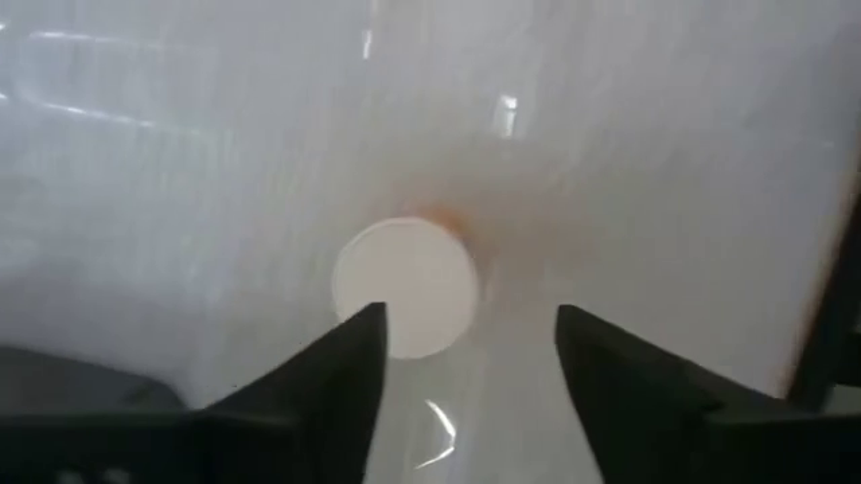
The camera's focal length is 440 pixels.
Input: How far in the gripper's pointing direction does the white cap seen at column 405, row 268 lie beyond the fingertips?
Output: 3.8 cm.
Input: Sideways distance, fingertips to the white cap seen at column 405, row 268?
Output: Left by 2.0 cm.
